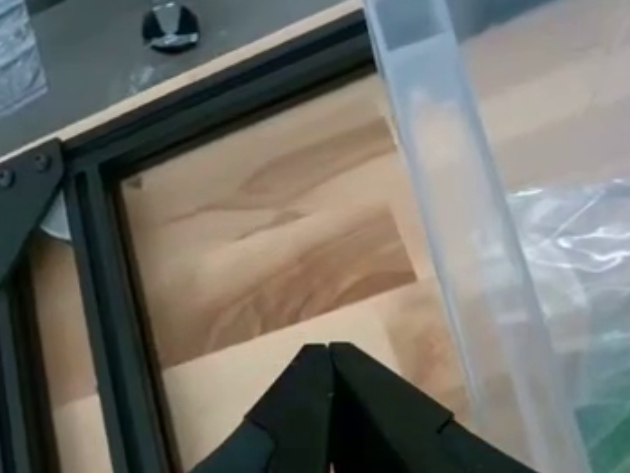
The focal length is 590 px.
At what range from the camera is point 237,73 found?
270 mm

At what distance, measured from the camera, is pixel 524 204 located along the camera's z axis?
0.242m

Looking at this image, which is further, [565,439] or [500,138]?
[500,138]

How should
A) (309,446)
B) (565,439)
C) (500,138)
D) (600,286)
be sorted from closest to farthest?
(309,446)
(565,439)
(600,286)
(500,138)

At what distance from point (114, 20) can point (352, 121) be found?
133.9 centimetres

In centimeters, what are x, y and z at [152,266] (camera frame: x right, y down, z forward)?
(-7.6, 1.4, 26.7)

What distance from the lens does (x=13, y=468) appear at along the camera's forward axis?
0.747 feet

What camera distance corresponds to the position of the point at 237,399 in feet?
0.780

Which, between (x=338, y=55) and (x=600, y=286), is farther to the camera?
(x=338, y=55)

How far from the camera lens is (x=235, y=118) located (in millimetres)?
278

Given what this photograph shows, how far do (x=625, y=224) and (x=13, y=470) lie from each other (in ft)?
0.863

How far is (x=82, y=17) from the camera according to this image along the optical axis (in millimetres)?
1445

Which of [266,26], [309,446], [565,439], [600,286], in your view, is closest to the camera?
[309,446]

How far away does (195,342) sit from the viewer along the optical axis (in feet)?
0.820

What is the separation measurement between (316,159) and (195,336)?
96 mm

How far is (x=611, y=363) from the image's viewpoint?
0.208m

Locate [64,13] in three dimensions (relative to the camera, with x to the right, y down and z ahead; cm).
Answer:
(-64.2, -56.9, 146.5)

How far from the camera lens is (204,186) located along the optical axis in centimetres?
27.5

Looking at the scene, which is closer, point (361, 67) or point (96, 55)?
point (361, 67)

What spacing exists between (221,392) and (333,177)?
105 mm

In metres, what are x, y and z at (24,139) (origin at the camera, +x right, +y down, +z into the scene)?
(-0.700, -0.233, 1.357)

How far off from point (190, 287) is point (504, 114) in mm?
154

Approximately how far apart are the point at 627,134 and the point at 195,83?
0.599 feet
